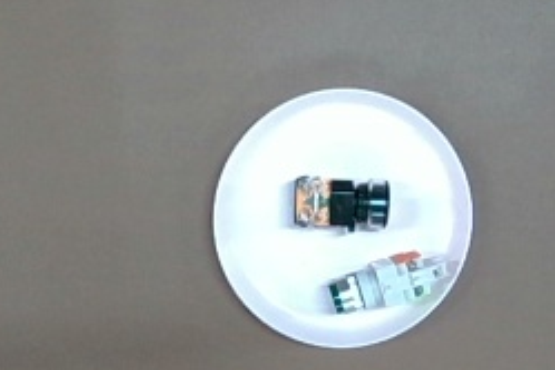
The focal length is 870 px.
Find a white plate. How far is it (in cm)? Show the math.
Location: (328, 132)
Opposite edges: (215, 218), (471, 218)
Apparent size = 471 - 215 = 256 px
Physical size ~ 18.4 cm
Depth = focal length * physical size / apparent size = 870 * 18.4 / 256 = 62.5 cm
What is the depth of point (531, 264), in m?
0.635
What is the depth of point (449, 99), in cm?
61.9
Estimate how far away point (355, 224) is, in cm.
61.1
